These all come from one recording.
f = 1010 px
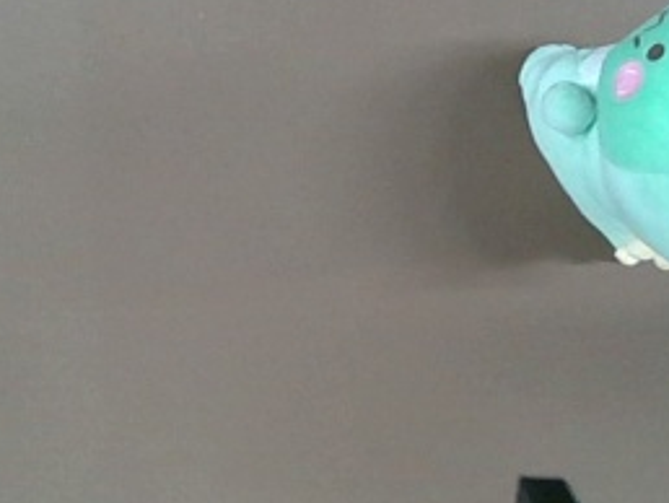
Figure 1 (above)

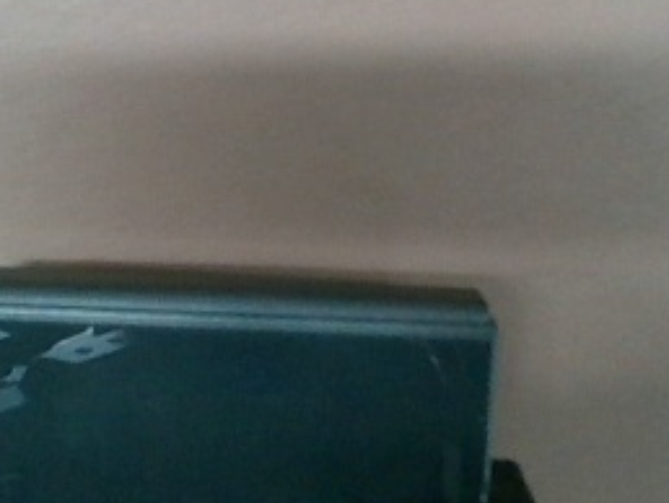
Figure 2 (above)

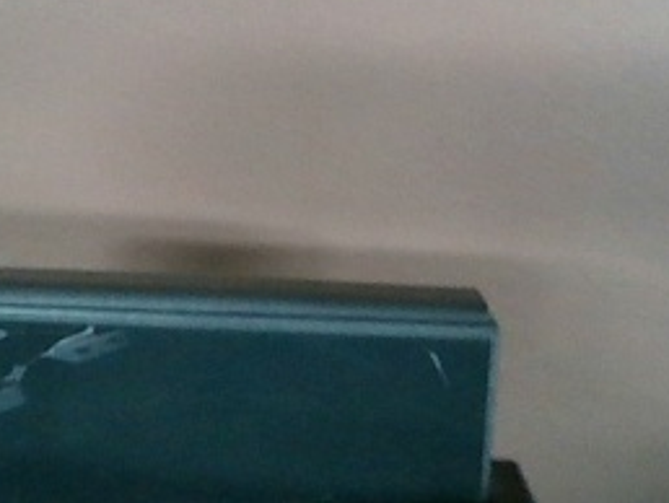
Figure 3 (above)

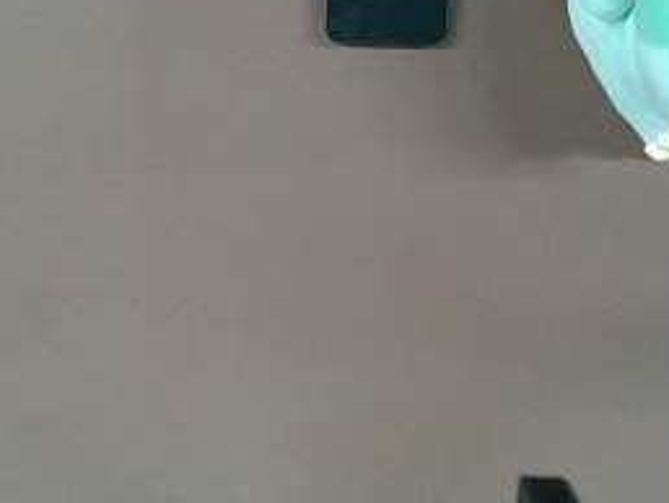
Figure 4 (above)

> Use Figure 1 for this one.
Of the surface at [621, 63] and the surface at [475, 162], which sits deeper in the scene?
Comparing the surface at [475, 162] and the surface at [621, 63], the more distant object is the surface at [475, 162].
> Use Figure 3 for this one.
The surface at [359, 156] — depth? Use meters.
The surface at [359, 156] lies at roughly 0.182 m from the camera.
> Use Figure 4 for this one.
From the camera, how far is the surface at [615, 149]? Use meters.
The image puts the surface at [615, 149] at a depth of 0.610 m.
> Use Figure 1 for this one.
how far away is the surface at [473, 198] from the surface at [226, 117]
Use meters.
Straight-line distance, the surface at [226, 117] to the surface at [473, 198]: 0.151 m.
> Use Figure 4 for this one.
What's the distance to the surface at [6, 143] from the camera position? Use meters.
The z-distance from the camera to the surface at [6, 143] is 0.617 m.
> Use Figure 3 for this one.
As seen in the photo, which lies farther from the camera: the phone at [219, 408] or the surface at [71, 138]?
Between the phone at [219, 408] and the surface at [71, 138], the object deeper in the scene is the surface at [71, 138].
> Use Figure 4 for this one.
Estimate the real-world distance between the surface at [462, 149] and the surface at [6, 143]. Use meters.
The surface at [6, 143] lies at a distance from the surface at [462, 149] of about 0.283 m.
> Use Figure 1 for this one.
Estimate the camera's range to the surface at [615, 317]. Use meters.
The z-distance from the camera to the surface at [615, 317] is 0.615 m.
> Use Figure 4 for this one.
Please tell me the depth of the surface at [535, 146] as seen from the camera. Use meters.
The surface at [535, 146] has a depth from the camera of 0.610 m.
